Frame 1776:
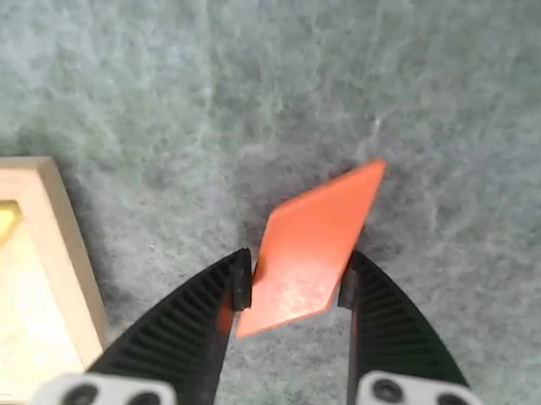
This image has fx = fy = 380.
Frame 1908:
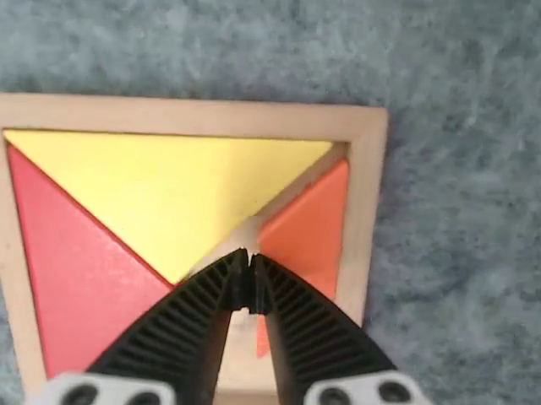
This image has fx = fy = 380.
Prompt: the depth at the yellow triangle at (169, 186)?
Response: Roughly 11.6cm.

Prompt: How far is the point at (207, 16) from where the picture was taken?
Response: It's 10.8cm away.

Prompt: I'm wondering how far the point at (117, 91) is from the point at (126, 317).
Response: Looks like 7.5cm.

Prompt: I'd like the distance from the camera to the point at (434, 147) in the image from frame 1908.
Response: About 11.9cm.

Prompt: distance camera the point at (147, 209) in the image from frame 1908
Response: I'd estimate 11.9cm.

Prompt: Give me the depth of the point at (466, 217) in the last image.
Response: Looks like 12.6cm.

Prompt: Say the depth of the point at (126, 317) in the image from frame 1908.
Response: The depth is 13.2cm.

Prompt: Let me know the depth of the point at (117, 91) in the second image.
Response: Estimated at 11.5cm.

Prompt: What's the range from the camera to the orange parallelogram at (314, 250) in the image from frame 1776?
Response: Close to 10.9cm.

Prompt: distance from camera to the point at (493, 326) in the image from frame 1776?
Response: Depth: 13.4cm.

